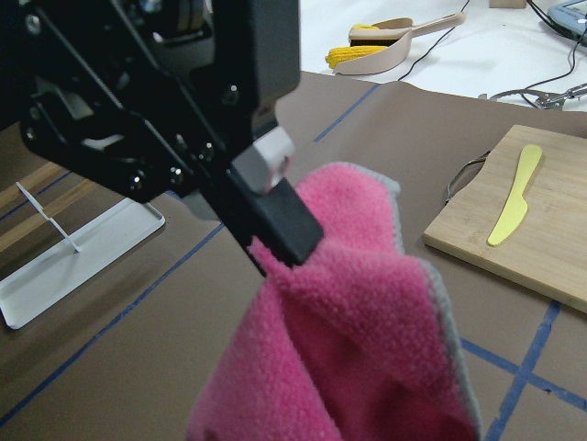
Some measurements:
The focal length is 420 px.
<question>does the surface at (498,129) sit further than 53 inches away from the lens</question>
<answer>No</answer>
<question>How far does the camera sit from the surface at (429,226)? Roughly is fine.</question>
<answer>19 inches</answer>
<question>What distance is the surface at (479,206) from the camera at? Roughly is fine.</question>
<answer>19 inches</answer>
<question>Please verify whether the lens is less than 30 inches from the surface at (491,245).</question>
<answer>Yes</answer>
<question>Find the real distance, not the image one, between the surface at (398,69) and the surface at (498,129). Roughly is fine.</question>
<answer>19 inches</answer>
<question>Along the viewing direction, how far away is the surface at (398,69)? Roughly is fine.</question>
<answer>40 inches</answer>
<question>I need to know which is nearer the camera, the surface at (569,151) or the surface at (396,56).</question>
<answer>The surface at (569,151)</answer>
